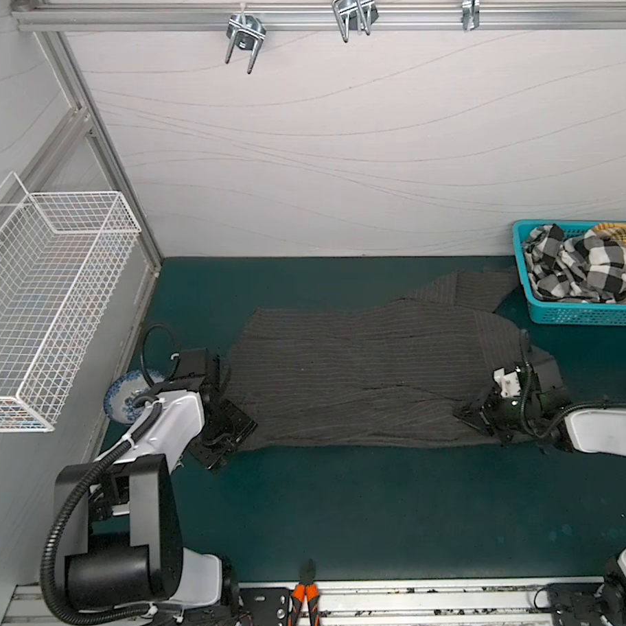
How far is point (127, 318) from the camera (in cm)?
118.4
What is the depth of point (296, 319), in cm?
110.9
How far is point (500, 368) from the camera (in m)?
0.952
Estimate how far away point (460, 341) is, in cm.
107.5
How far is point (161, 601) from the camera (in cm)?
44.5
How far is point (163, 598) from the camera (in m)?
0.442
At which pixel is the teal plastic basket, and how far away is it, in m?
(548, 311), 1.057 m
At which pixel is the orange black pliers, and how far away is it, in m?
(307, 592), 0.763 m
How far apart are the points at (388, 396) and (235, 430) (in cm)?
29.6
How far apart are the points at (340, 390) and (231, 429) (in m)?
0.246
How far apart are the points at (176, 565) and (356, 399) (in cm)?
52.5
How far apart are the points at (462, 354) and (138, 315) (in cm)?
76.6
